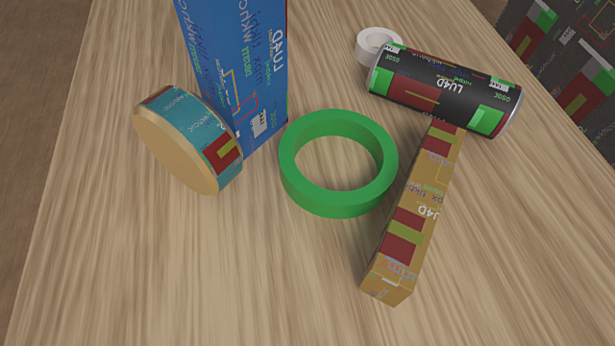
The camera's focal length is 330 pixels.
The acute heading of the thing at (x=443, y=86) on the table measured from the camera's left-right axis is 28 degrees.
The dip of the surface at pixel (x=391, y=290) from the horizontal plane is 90 degrees.
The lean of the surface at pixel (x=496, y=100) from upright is 55 degrees.
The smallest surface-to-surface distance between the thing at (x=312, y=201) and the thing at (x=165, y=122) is 3 centimetres.
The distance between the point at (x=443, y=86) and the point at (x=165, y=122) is 23 centimetres.
